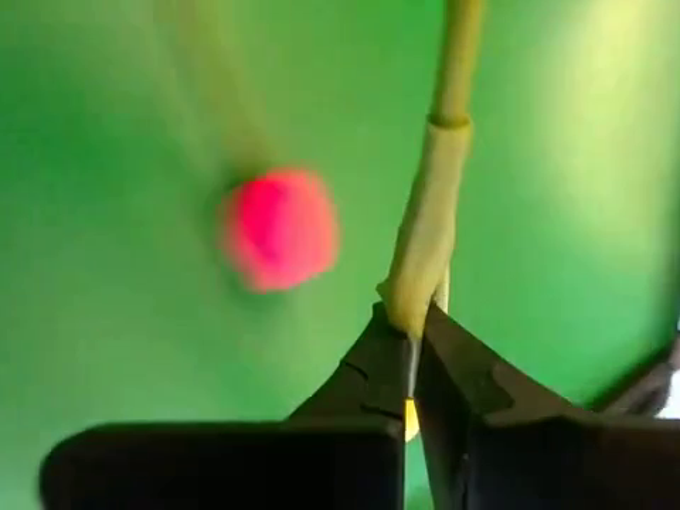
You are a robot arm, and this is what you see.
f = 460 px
### Tell me how far into the scene the spot at (305, 74) sits, measured from the camera.
(1) 9.5 centimetres
(2) 20.4 centimetres
2

### Tell me how far into the scene the spot at (97, 41) sits, measured from the camera.
(1) 7.8 centimetres
(2) 16.2 centimetres
(3) 3.8 centimetres
2

### Tell me how far into the scene the spot at (255, 220) sits, measured from the camera.
(1) 20.6 centimetres
(2) 205.8 centimetres
(3) 95.5 centimetres
(4) 44.3 centimetres
1

### Tell me how far into the scene the spot at (37, 231) sits, measured from the camera.
(1) 29.4 centimetres
(2) 50.8 centimetres
(3) 17.0 centimetres
3

### Tell me how far into the scene the spot at (288, 104) sits, measured from the camera.
(1) 42.7 centimetres
(2) 20.4 centimetres
2

### Tell me how far into the scene the spot at (553, 485) sits, measured from the camera.
(1) 2.2 centimetres
(2) 1.1 centimetres
(3) 4.3 centimetres
(4) 0.6 centimetres
3

